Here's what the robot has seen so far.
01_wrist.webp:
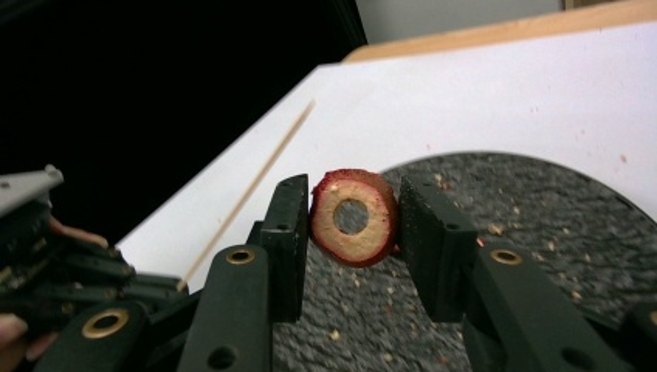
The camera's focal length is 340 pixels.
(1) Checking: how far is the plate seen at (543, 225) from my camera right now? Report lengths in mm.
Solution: 177mm
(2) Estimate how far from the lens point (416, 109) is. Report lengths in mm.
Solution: 350mm
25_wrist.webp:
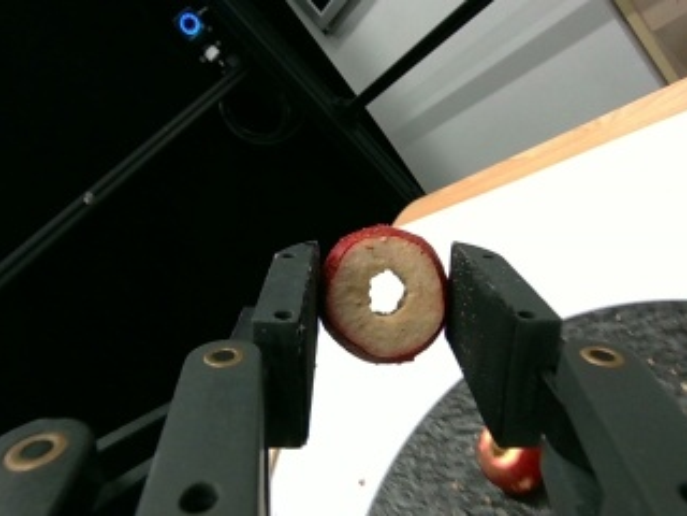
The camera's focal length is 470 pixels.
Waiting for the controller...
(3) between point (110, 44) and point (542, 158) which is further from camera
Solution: Point (110, 44)
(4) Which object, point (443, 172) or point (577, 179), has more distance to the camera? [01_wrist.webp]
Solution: Point (443, 172)
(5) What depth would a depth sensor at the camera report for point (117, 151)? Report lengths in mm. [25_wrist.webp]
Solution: 1185mm
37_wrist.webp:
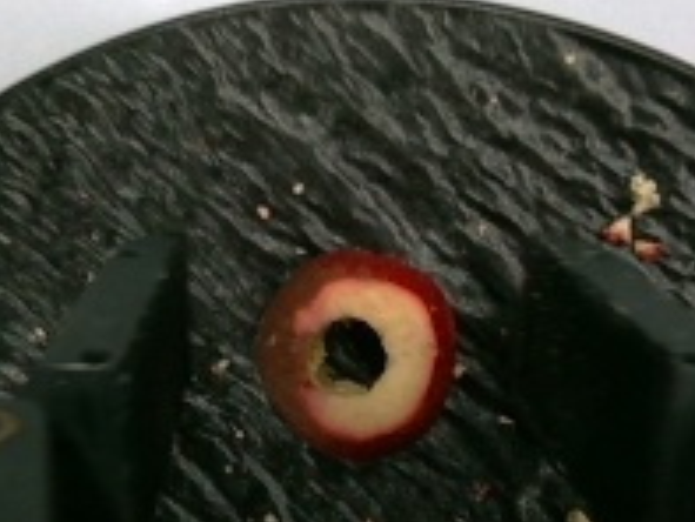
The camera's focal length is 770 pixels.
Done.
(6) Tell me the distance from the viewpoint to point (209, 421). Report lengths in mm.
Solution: 121mm
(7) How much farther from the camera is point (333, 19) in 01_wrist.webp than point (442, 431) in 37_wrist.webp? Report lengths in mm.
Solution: 1246mm
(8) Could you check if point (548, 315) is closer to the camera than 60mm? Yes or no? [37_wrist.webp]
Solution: No
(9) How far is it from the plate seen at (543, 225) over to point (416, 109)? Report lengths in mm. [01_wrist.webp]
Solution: 202mm
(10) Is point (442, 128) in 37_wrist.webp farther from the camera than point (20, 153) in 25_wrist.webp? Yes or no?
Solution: No
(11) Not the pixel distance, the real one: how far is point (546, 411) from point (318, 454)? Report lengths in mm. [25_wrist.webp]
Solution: 305mm
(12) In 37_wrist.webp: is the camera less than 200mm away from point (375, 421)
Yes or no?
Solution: Yes
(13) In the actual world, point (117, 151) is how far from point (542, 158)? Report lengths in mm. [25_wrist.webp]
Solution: 1082mm
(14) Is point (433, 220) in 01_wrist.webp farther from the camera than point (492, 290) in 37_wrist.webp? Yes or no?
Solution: No
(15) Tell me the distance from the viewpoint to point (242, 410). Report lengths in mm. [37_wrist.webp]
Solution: 122mm
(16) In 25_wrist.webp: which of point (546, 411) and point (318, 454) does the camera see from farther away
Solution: Point (318, 454)
